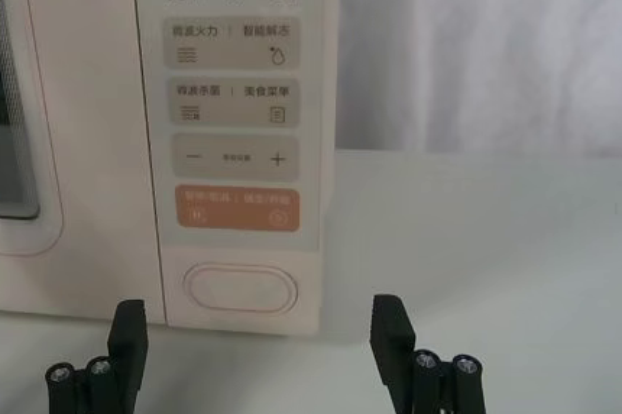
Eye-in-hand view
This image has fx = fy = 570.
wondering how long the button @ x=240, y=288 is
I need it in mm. 58 mm
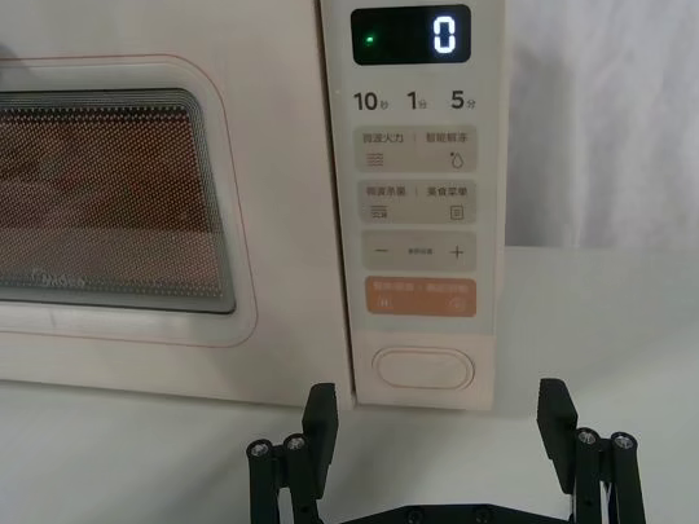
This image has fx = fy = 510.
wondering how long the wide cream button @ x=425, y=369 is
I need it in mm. 58 mm
